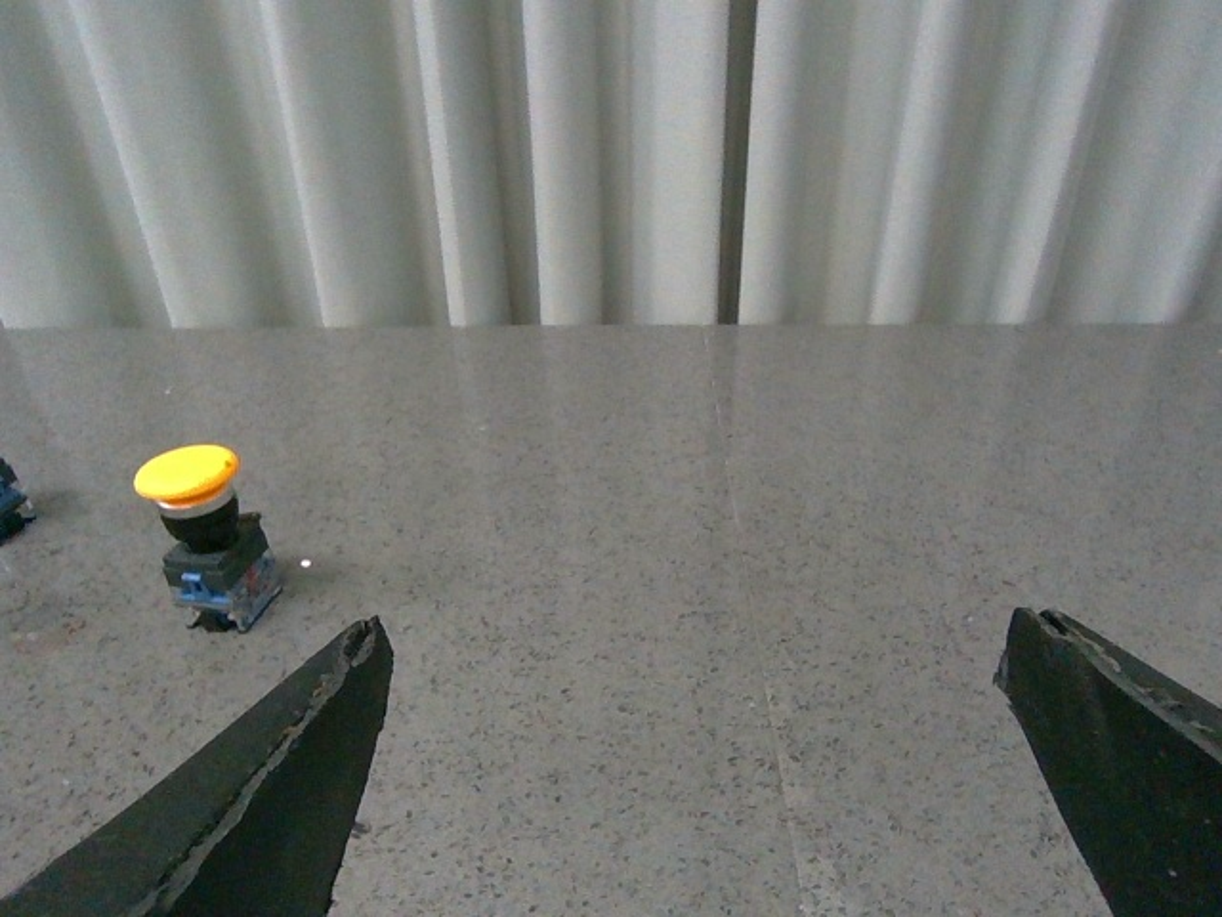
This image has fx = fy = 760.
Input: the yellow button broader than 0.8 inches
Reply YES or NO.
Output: YES
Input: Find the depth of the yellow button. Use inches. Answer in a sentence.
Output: Relative to the camera, the yellow button sits at a depth of 11.8 inches.
